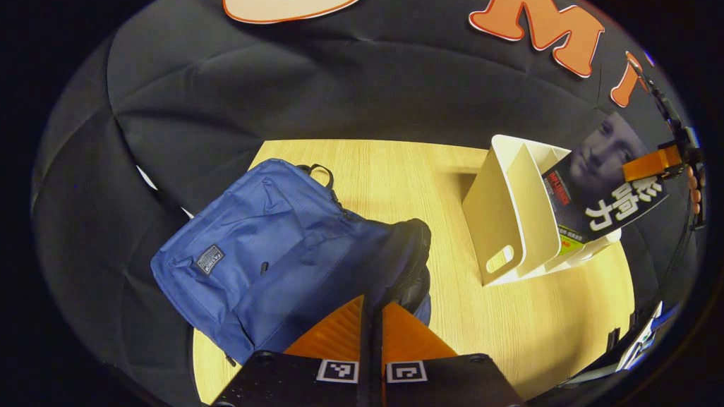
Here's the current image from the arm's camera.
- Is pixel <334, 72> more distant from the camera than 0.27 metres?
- yes
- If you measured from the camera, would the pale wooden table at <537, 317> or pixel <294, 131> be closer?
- the pale wooden table at <537, 317>
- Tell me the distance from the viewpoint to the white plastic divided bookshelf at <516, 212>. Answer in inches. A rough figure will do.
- 11 inches
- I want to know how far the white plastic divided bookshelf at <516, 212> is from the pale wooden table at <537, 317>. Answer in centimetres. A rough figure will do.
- 27 centimetres
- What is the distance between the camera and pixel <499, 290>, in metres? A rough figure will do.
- 0.34 metres
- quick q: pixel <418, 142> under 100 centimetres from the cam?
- yes
